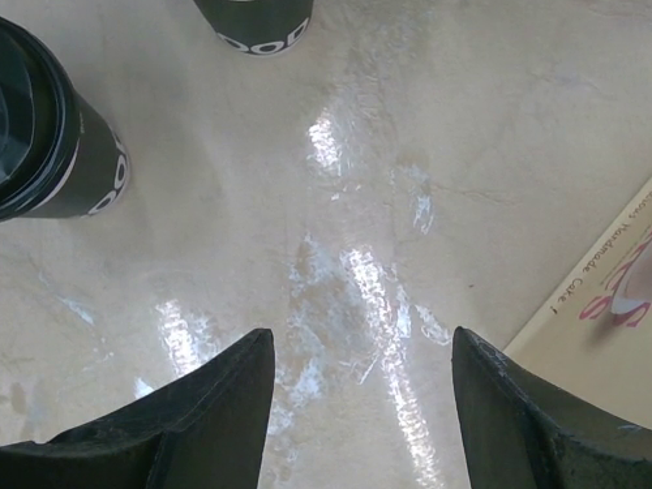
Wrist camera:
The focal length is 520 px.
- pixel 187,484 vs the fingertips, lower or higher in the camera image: lower
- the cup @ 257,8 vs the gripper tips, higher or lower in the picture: higher
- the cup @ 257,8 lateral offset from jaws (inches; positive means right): -2
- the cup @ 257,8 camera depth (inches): 10
